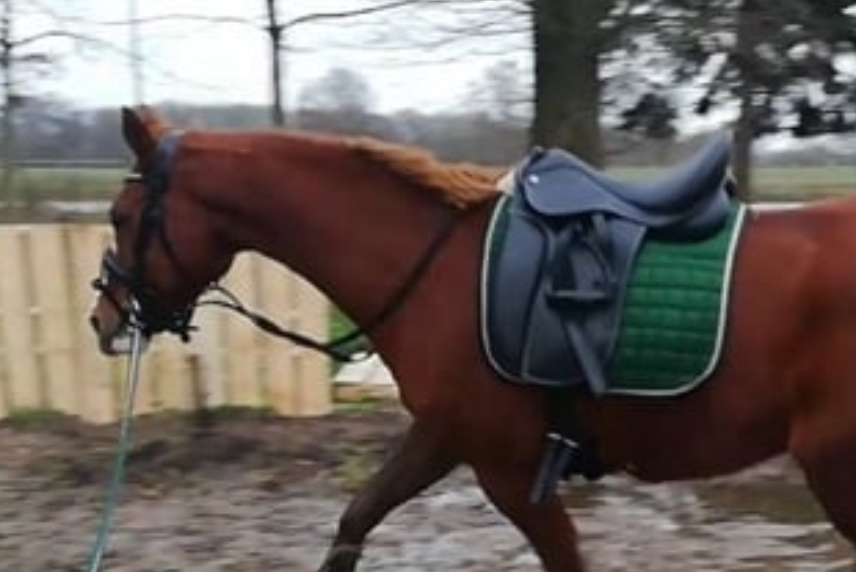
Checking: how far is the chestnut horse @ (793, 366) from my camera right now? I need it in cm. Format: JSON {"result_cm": 350.9}
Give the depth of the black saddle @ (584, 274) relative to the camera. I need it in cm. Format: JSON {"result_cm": 338.7}
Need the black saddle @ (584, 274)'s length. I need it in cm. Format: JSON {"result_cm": 84.6}
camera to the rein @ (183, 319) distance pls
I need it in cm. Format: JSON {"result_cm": 359.3}
